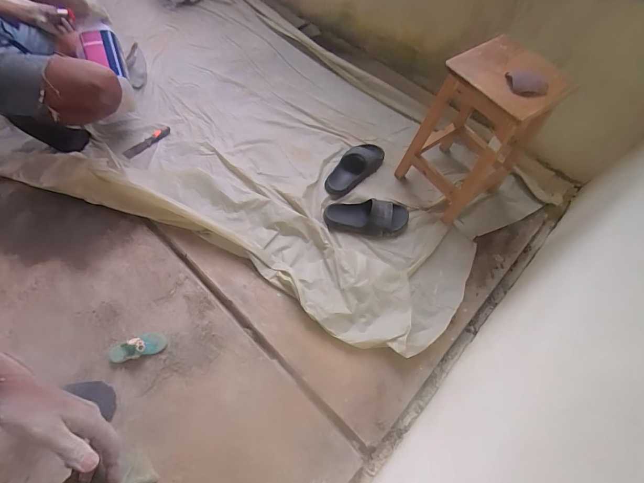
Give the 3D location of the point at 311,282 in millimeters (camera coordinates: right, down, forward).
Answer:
(-34, 137, 1164)

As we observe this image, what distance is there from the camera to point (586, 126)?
1.35m

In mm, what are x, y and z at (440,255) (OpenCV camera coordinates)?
(433, 50, 1267)

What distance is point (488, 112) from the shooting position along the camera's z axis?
1005 millimetres

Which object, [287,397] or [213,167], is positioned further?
[213,167]

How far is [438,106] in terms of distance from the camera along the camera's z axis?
3.555 feet

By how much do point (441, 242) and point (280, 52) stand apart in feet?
4.20

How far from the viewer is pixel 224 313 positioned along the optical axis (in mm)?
1105

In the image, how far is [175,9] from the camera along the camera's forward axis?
188.8 centimetres

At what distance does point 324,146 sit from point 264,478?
119.1 cm

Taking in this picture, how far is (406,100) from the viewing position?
1.66m

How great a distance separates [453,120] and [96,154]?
4.695 feet

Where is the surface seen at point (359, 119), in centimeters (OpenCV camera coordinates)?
(16.9, -55.5, 158.0)

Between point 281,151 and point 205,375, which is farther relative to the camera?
point 281,151

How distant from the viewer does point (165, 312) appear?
3.569ft

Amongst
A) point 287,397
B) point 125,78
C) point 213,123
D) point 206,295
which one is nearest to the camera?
point 287,397

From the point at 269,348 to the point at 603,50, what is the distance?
4.714ft

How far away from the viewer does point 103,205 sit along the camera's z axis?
125.2cm

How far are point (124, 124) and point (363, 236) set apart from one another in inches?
43.30

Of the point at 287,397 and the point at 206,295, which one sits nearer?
the point at 287,397

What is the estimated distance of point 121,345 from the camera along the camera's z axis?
3.348ft

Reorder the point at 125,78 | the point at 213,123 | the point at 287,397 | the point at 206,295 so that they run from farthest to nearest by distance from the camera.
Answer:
the point at 213,123 → the point at 125,78 → the point at 206,295 → the point at 287,397

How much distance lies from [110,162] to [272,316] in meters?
0.88
